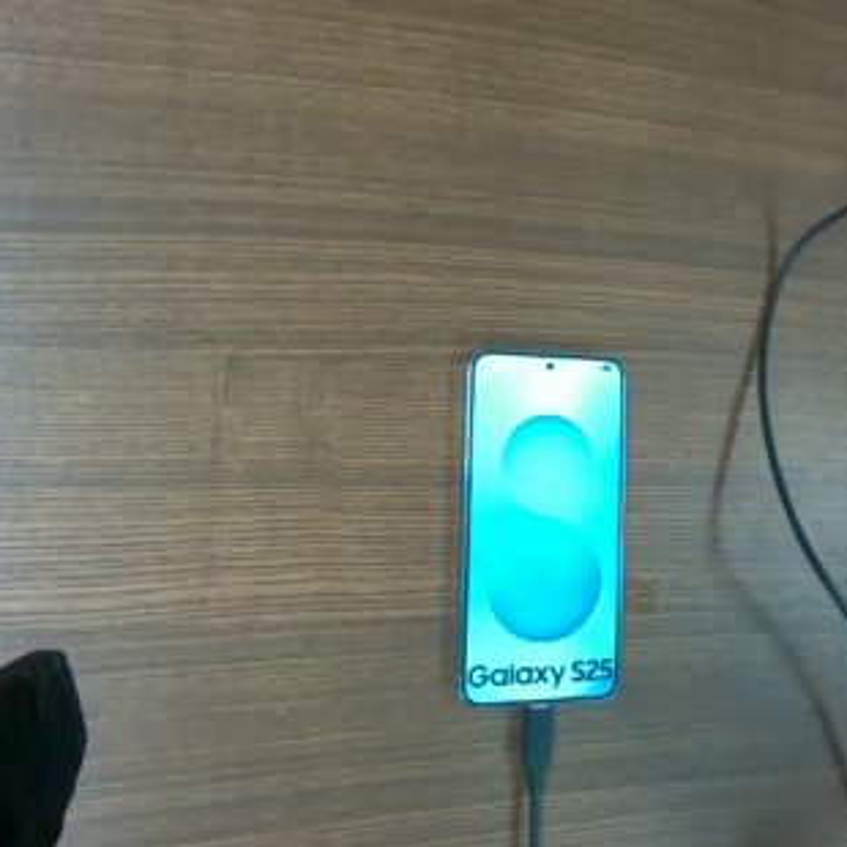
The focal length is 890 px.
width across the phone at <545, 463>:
7 centimetres
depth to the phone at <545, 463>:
38 centimetres
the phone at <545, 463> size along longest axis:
14 centimetres
